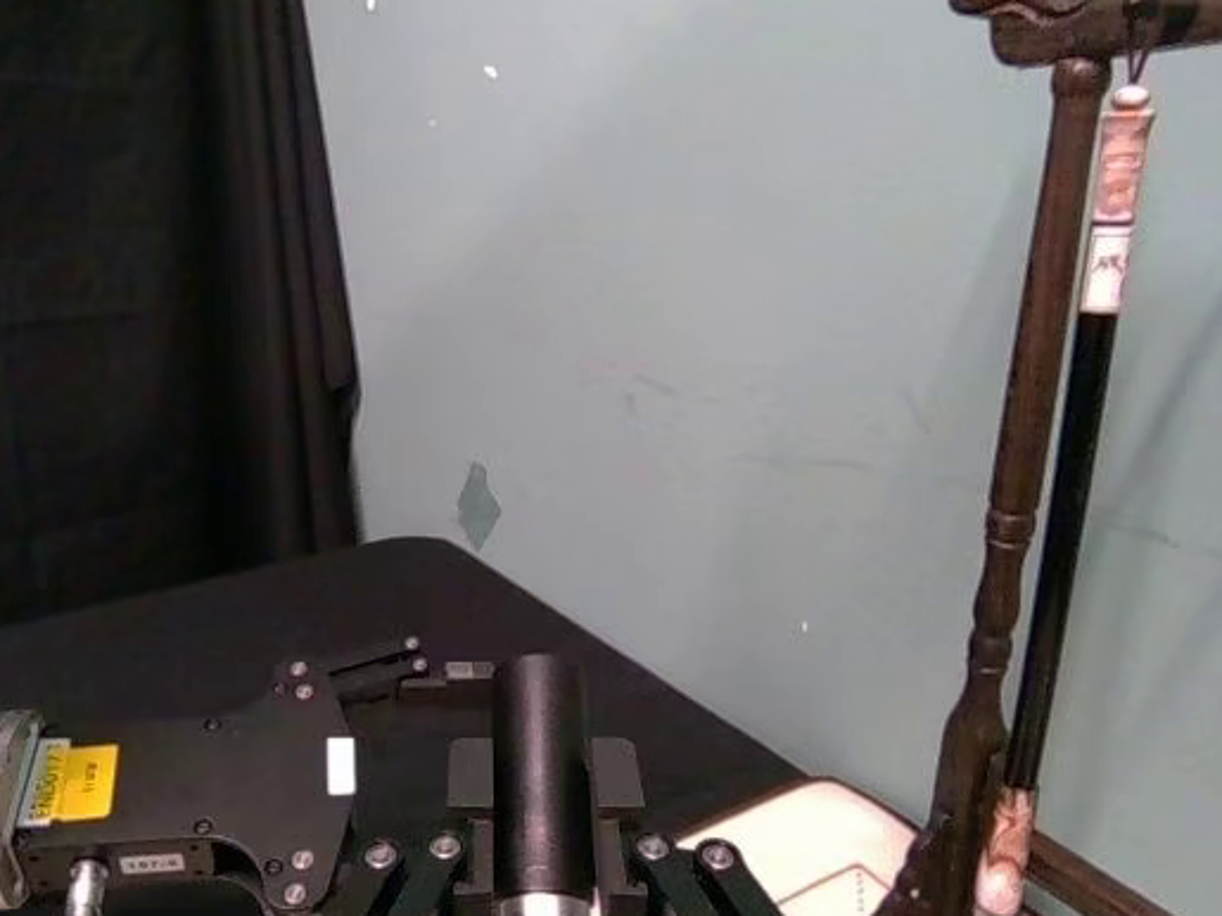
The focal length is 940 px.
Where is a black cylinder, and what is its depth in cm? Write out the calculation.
Pixel: (539, 758)
Endpoints: (494, 808), (592, 808)
Apparent size = 592 - 494 = 98 px
Real size ≈ 1.6 cm
Distance from the camera = focal length × real size / apparent size = 940 × 1.6 / 98 = 15.3 cm
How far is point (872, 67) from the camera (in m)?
0.388
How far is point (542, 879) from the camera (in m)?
0.145
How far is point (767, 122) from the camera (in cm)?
44.0
